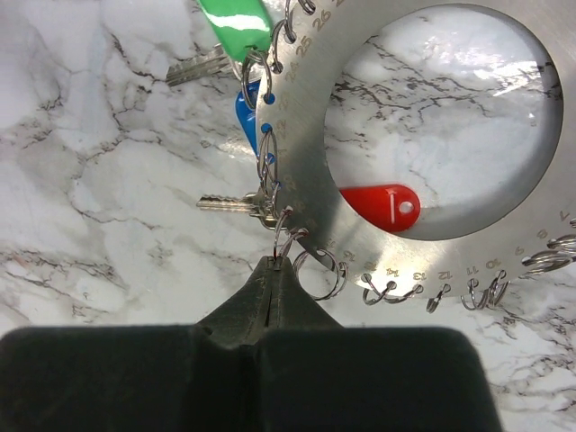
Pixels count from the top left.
Prompt: Turn this picture upside down. Is the red-headed key @ 391,206 then on the left or right of the green-tagged key @ 240,22?
Response: left

Prompt: Rotating the picture 90 degrees counterclockwise, which would sit farther left, the green-tagged key @ 240,22 or the red-headed key @ 391,206?
Response: the green-tagged key

Prompt: Trading the positions of the red-headed key @ 391,206 and the green-tagged key @ 240,22, which of them, the red-headed key @ 391,206 or the green-tagged key @ 240,22, moves to the left?
Response: the red-headed key

